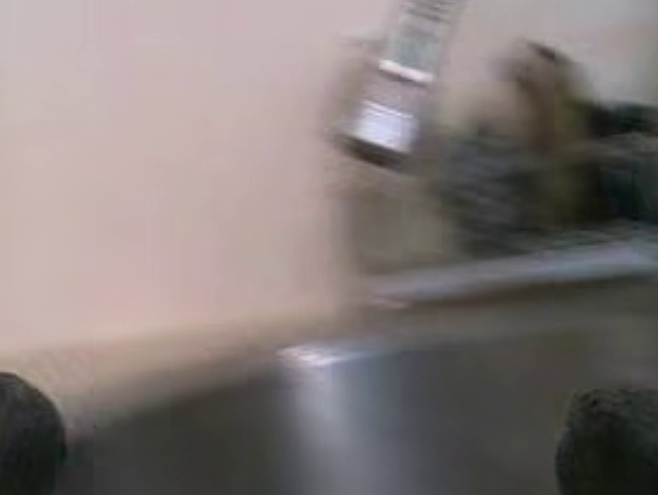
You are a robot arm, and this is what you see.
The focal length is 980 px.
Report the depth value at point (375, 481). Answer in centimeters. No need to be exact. Approx. 58 cm.
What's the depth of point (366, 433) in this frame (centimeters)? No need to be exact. Approx. 59 cm.
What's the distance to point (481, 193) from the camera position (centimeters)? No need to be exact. Approx. 62 cm.
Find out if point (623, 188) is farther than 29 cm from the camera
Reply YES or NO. YES.
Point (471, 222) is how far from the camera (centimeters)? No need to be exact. Approx. 64 cm.
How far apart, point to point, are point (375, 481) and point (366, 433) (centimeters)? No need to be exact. Approx. 3 cm.
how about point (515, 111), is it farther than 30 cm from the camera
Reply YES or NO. YES.
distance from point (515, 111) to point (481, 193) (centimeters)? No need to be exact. Approx. 6 cm.
